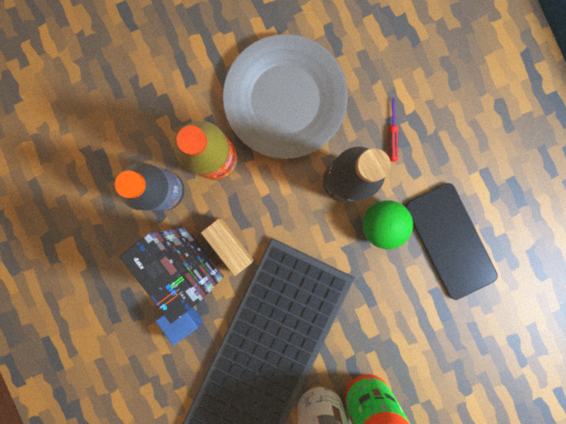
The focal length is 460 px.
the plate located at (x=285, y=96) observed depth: 65.3 centimetres
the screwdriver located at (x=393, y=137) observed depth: 64.4 centimetres
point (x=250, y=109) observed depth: 65.2 centimetres
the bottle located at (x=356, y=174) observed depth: 45.1 centimetres
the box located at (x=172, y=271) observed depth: 47.6 centimetres
